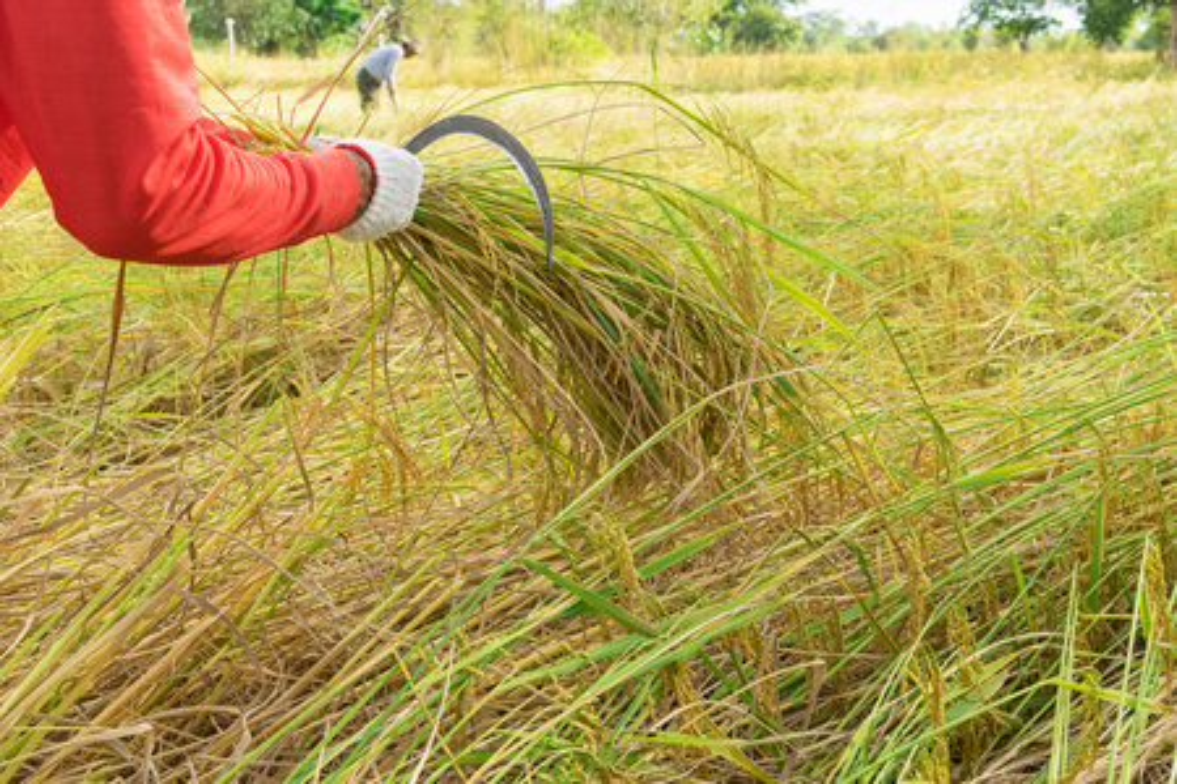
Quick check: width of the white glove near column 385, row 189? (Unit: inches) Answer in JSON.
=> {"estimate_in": 3.9}
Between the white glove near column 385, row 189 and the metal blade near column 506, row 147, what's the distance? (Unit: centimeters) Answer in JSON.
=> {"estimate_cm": 15.0}
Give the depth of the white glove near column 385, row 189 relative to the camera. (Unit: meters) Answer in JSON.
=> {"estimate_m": 2.001}
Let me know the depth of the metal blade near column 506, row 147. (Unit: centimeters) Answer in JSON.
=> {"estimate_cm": 207.4}
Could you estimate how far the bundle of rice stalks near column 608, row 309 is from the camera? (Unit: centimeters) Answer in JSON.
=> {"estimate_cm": 218.4}
